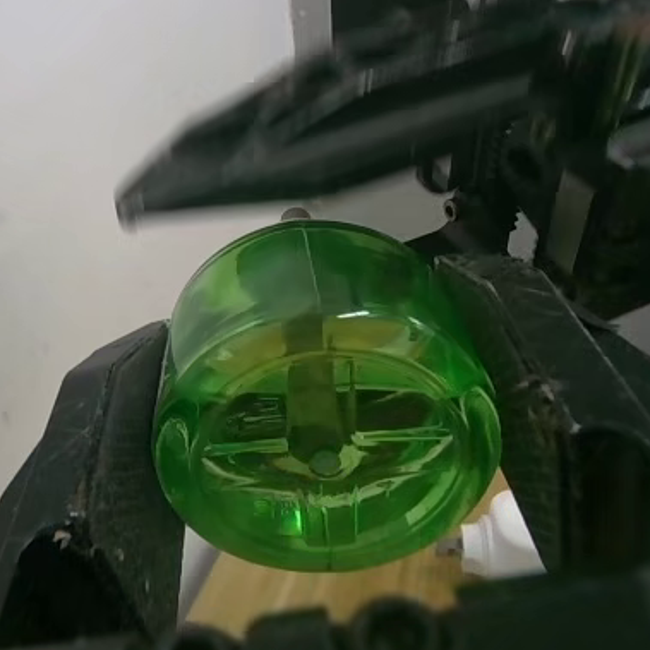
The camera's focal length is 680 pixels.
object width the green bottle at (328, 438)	4.0 cm
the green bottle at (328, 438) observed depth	8.6 cm
